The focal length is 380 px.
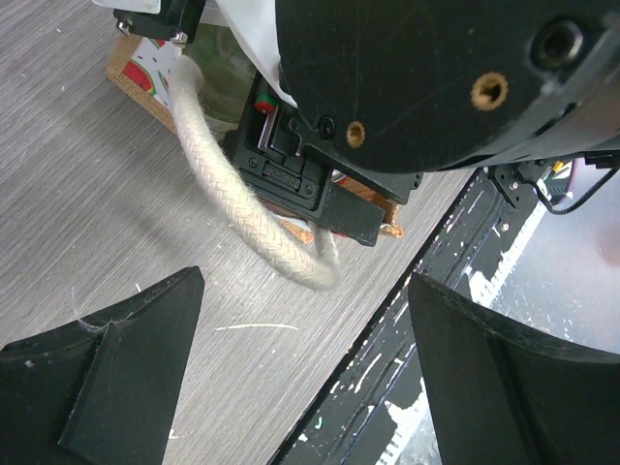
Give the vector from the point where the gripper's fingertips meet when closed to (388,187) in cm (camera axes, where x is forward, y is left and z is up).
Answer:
(2.8, -3.9, 3.9)

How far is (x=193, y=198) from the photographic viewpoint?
325mm

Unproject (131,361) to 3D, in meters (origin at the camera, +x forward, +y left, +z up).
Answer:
(0.091, 0.043, -0.031)

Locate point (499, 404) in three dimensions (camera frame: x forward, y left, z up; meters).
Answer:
(0.079, -0.040, -0.036)

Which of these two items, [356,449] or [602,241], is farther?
[602,241]

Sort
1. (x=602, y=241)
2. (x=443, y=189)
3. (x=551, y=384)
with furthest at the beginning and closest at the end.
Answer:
(x=602, y=241) > (x=443, y=189) > (x=551, y=384)

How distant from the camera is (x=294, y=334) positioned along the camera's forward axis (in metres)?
0.370

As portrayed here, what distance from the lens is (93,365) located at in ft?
0.246

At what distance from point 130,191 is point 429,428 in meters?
0.416

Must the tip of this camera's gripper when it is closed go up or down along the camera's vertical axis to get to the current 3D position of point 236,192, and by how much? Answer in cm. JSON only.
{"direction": "up", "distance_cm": 2.8}

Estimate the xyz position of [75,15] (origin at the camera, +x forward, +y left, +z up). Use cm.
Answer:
(28.3, 17.7, 16.4)

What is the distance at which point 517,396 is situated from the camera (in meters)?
0.072

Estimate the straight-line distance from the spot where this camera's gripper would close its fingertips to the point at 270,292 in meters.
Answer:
0.214

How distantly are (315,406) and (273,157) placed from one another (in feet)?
1.005

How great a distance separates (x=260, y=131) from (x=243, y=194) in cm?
5.8

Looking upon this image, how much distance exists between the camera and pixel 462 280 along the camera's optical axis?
18.16 inches

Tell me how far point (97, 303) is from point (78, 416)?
25.7cm

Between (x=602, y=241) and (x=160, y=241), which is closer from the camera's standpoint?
(x=160, y=241)

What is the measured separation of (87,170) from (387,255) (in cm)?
29.5

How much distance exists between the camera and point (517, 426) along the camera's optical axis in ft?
0.236

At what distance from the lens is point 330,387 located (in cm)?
38.9

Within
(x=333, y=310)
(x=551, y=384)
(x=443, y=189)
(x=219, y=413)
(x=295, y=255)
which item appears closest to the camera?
(x=551, y=384)

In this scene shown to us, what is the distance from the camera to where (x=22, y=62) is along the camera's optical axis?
10.64 inches

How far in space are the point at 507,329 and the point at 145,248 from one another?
285 mm

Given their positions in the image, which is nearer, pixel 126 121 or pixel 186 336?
pixel 186 336

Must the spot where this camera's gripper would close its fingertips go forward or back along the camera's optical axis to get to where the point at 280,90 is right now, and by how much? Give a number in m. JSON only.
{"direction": "back", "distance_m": 0.019}

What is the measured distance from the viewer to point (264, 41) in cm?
12.2
